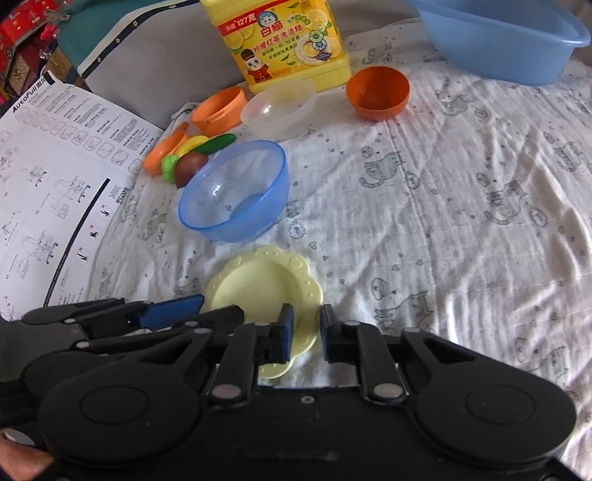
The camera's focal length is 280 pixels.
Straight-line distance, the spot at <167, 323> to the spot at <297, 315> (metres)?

Close to 0.100 metres.

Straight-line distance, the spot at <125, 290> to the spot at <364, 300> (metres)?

Close to 0.278 metres.

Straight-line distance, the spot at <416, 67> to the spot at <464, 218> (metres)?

Close to 0.245 metres.

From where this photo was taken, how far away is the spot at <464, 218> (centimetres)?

Roughly 17.6 centimetres.

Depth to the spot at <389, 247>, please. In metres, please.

The depth is 0.187 metres.

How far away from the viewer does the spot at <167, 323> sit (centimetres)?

About 17.7 centimetres from the camera.

